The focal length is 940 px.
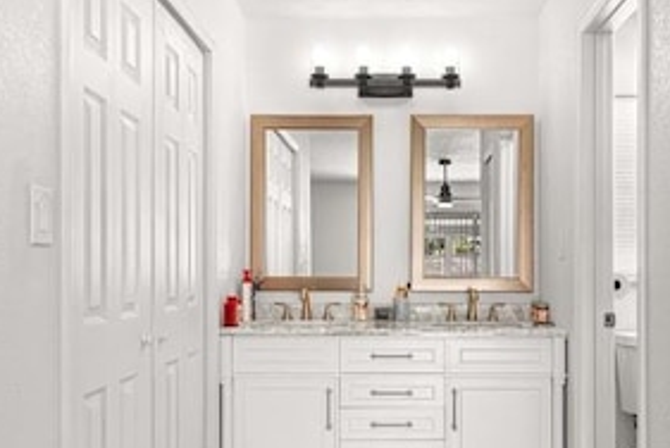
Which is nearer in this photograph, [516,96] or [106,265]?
[106,265]

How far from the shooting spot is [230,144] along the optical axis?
432cm

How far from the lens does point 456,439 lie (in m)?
4.00

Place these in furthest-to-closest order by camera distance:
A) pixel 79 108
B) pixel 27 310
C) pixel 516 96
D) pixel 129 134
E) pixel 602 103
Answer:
pixel 516 96 → pixel 602 103 → pixel 129 134 → pixel 79 108 → pixel 27 310

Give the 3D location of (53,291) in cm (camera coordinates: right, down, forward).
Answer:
(-62, 15, 211)

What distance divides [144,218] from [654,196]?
154cm

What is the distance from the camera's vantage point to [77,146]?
90.7 inches

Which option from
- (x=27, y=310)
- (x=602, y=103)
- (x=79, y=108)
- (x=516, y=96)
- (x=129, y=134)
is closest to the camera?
(x=27, y=310)

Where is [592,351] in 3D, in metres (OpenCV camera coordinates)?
(1.04, 0.51, 3.69)

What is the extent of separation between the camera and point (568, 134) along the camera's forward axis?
12.5ft

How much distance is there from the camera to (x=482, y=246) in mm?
4536

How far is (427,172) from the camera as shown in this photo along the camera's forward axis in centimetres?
462

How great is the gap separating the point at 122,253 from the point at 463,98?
7.79ft

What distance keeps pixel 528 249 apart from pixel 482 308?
0.37m

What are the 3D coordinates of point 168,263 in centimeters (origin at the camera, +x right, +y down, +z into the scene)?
(-57, 14, 327)

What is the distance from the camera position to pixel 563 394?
155 inches

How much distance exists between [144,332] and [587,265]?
5.73 feet

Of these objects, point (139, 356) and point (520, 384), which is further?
point (520, 384)

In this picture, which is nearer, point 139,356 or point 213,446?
point 139,356

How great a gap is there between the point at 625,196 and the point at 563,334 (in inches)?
50.1

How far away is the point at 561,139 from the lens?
397 centimetres

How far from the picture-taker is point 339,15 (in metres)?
4.62

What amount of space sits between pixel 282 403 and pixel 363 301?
73 centimetres
